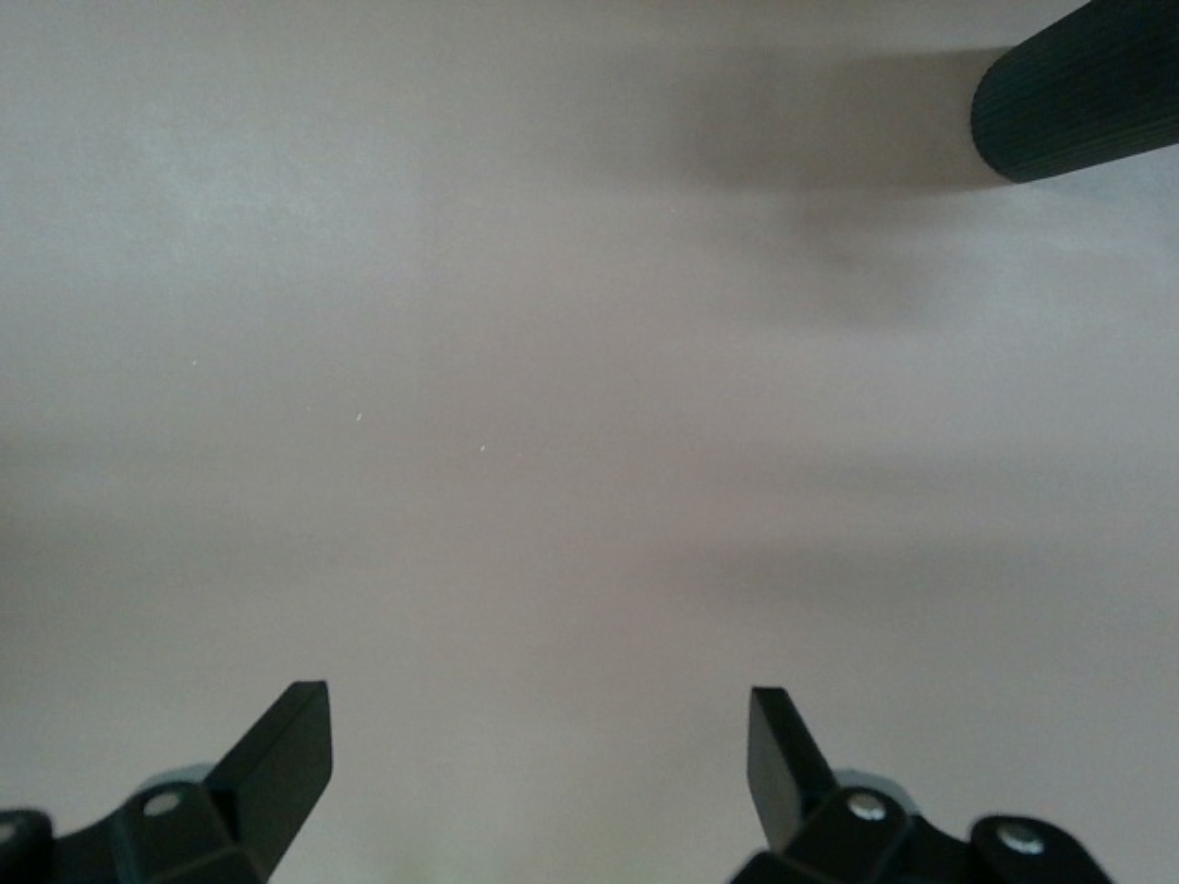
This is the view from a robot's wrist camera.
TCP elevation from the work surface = 40.7 centimeters.
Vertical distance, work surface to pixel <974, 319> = 0.0 centimeters.
